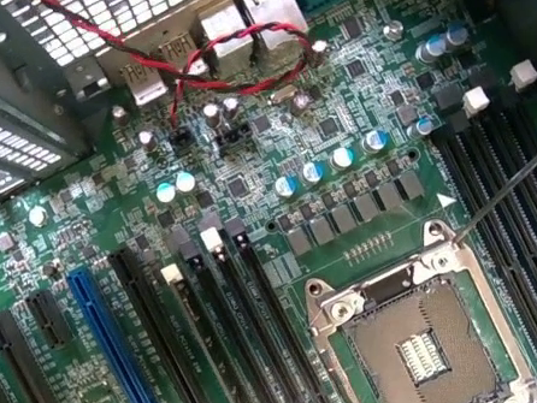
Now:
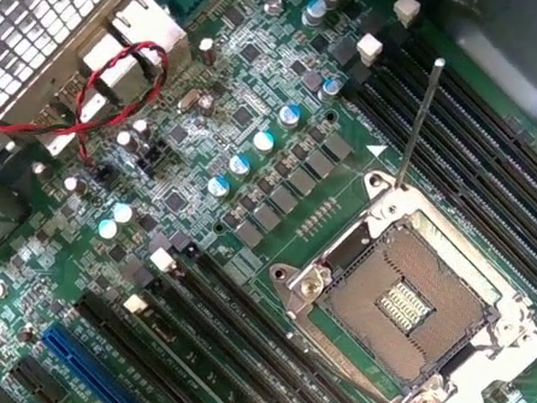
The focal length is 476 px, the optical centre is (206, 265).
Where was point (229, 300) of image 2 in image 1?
[258, 298]
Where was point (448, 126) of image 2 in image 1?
[520, 200]
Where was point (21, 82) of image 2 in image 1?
[136, 23]
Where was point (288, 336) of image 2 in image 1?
[304, 350]
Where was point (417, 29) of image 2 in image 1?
[525, 98]
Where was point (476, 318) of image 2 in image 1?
[486, 389]
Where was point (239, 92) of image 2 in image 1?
[333, 102]
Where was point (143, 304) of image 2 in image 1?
[179, 276]
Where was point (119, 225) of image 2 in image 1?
[178, 193]
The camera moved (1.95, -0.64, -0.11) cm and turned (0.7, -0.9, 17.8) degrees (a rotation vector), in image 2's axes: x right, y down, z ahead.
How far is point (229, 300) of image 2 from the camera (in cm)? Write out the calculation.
In image 1: (258, 298)
Lens distortion: small
With the camera's turn undone = (258, 298) rotated by (-0.7, 0.9, -17.8) degrees = (274, 285)
Parallax in x = 274 - 229 = 45 px
Pixels from centre = 274 - 206 = 68 px
Depth = (focal length * move right - pixels from centre * move ahead) / parallax = (476 * 1.95 - 68 * (-0.11)) / 45 = (928.2 - (-7.48)) / 45 = 935.68 / 45 = 20.8 cm
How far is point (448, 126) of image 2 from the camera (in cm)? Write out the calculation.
In image 1: (520, 200)
Lens distortion: small
With the camera's turn undone = (520, 200) rotated by (-0.7, 0.9, -17.8) degrees = (495, 111)
Parallax in x = 495 - 448 = 47 px
Pixels from centre = 495 - 206 = 289 px
Depth = (focal length * move right - pixels from centre * move ahead) / parallax = (476 * 1.95 - 289 * (-0.11)) / 47 = (928.2 - (-31.79)) / 47 = 959.99 / 47 = 20.4 cm
